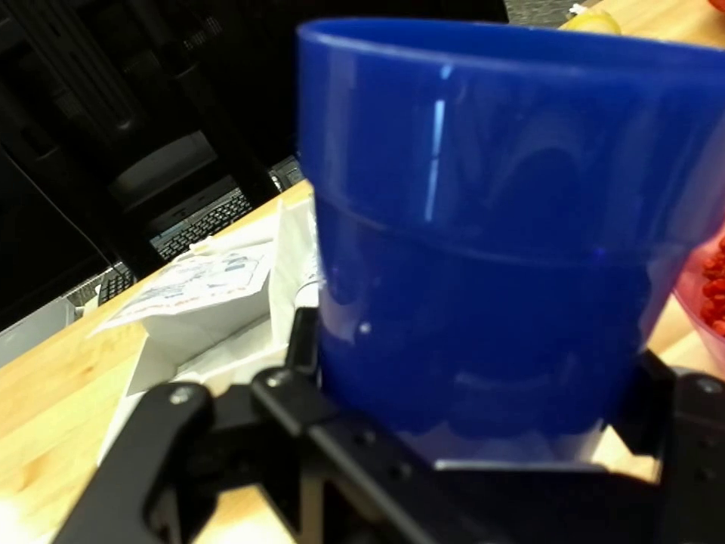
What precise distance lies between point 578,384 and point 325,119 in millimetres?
69

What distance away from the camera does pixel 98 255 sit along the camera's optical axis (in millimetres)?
1111

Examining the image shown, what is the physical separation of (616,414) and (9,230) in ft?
3.802

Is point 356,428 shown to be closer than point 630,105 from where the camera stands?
No

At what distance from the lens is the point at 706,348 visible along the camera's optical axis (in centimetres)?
24.0

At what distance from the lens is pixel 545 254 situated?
0.086 m

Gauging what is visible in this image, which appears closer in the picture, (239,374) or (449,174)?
(449,174)

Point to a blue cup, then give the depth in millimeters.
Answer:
[502, 227], 84 millimeters

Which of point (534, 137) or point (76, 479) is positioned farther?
point (76, 479)

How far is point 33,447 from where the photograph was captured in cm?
40.5

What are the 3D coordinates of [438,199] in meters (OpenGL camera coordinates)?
(0.012, 0.011, -0.085)

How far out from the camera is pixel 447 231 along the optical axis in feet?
0.286

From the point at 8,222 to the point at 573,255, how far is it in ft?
3.835

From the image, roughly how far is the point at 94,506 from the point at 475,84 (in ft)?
0.265

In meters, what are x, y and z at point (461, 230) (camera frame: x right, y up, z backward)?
(0.015, 0.007, -0.086)

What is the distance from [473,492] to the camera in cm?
7.9

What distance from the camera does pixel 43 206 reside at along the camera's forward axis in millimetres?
1028

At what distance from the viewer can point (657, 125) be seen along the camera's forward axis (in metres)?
0.074
